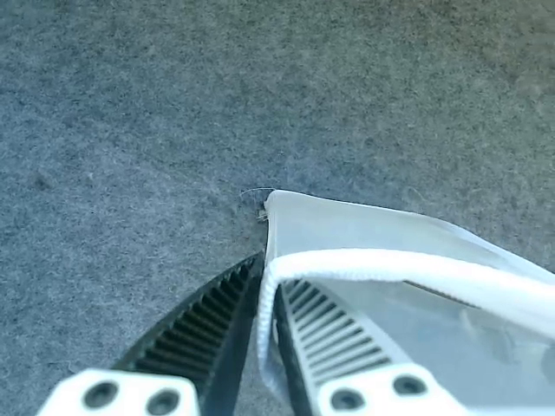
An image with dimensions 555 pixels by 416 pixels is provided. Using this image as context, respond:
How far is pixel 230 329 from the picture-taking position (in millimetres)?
99

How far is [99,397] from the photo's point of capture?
72 millimetres

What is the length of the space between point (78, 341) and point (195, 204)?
0.120 metres

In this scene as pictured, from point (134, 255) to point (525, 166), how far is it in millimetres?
326

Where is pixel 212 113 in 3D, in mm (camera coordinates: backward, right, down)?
(-311, -49, -72)

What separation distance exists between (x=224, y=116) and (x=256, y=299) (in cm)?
21.5

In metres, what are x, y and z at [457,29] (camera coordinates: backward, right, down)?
(-0.361, 0.167, -0.159)

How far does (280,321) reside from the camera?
0.364 ft

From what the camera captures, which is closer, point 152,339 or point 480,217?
point 152,339

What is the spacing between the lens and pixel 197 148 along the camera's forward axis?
0.994 ft

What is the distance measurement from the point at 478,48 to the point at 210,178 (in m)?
0.271

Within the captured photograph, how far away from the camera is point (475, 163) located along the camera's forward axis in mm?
332

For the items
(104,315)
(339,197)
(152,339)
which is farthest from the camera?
(339,197)

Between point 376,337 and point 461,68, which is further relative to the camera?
point 461,68

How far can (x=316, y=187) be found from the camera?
1.015 feet

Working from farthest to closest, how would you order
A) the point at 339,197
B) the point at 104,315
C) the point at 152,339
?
the point at 339,197 → the point at 104,315 → the point at 152,339

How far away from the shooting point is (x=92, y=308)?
0.269 metres

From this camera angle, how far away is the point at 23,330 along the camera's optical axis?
10.22 inches

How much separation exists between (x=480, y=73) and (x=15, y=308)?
0.414 m

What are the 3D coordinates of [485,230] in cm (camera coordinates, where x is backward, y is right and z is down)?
(-31.9, 17.0, 2.2)

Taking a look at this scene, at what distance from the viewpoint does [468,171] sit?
33.0cm

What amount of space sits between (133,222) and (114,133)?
7.0 cm
